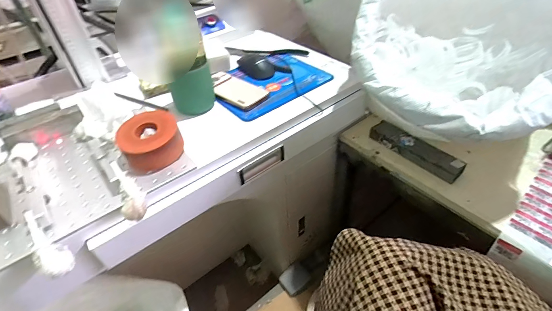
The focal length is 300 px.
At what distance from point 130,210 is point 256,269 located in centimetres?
75.8

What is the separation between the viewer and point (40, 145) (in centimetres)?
56.7

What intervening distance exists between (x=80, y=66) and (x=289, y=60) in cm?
48.3

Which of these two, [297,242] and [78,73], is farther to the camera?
[297,242]

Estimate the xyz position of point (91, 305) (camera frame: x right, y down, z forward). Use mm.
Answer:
(-428, 349, 706)

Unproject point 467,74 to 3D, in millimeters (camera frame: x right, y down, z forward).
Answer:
(349, -147, 553)

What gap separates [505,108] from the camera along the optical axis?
440 millimetres

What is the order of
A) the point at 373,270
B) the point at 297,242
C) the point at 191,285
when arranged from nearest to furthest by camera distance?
the point at 373,270, the point at 297,242, the point at 191,285

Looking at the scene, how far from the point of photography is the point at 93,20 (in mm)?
1816

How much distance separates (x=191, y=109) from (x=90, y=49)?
279 millimetres

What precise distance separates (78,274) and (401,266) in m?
0.640

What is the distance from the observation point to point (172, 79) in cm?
60.1

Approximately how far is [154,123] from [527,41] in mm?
616

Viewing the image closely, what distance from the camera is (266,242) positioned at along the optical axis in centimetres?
94.2

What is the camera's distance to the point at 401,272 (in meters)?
0.421

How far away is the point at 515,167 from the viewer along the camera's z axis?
601 mm

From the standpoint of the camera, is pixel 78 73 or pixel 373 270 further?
pixel 78 73

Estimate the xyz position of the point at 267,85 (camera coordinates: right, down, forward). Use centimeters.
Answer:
(-1.8, -15.5, 67.7)

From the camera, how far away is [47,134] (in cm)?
57.1

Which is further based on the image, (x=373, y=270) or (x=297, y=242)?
(x=297, y=242)

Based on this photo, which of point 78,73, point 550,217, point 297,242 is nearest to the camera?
point 550,217

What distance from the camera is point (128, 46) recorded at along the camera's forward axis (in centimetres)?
106.5

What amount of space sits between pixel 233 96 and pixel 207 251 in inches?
25.62
